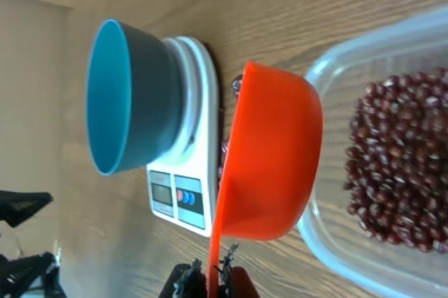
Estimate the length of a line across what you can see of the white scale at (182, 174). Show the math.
True size ~ 21.5 cm
Opposite edges: (180, 225), (187, 37)
Size in pixels = sqrt((187 - 180)**2 + (225 - 37)**2) = 188 px
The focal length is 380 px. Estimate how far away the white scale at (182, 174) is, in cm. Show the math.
Depth = focal length * true size / size in pixels = 380 * 21.5 / 188 = 43.5 cm
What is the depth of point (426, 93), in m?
0.184
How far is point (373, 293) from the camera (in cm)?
25.0
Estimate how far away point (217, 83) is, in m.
0.401
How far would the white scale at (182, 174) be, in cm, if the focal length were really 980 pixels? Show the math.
Depth = focal length * true size / size in pixels = 980 * 21.5 / 188 = 112.1 cm
